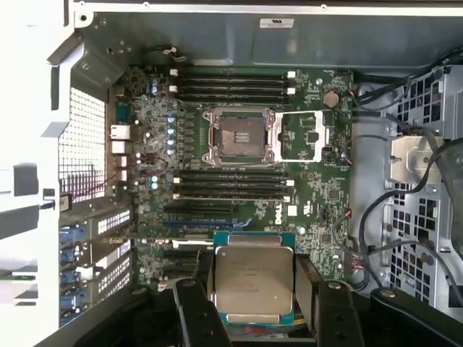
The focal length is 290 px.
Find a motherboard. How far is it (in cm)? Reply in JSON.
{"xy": [236, 151], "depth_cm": 37.3}
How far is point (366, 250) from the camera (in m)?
0.371
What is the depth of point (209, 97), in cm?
37.1
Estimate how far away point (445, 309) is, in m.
0.303
